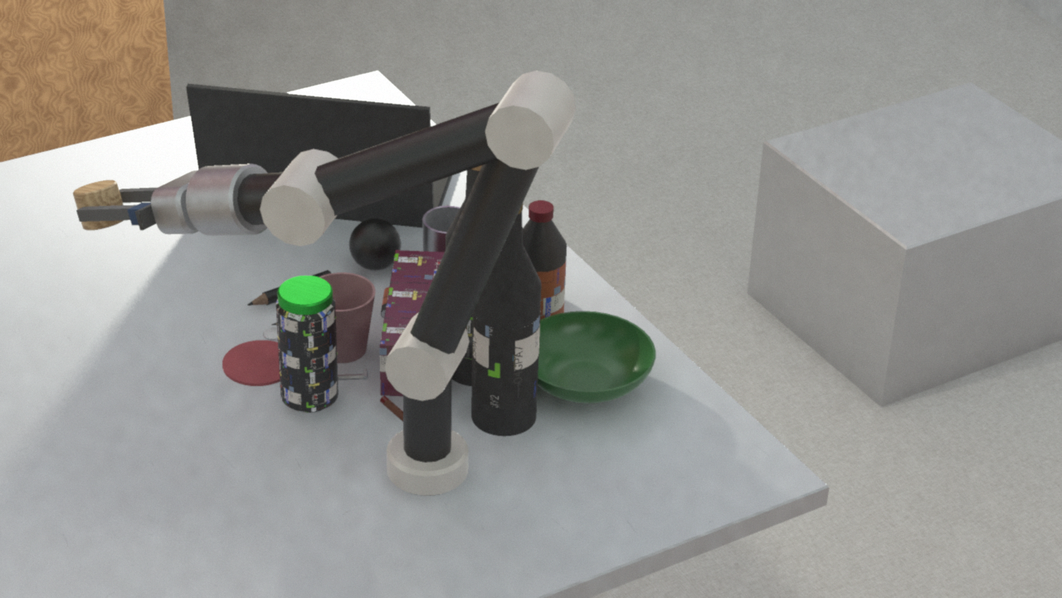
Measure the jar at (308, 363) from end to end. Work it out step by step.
Real span: about 16.3 cm
Opposite edges: (304, 275), (311, 412)
Apparent span = sqrt((311 - 304)^2 + (412 - 275)^2) = 137 px
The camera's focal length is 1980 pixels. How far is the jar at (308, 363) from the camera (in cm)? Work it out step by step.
Depth = focal length * real span / apparent span = 1980 * 16.3 / 137 = 235.6 cm
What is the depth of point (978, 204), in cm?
374.6
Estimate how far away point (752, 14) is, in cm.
521.5
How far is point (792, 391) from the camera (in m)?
3.859
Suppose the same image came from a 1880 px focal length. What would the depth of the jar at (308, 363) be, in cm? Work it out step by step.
Depth = focal length * real span / apparent span = 1880 * 16.3 / 137 = 223.7 cm
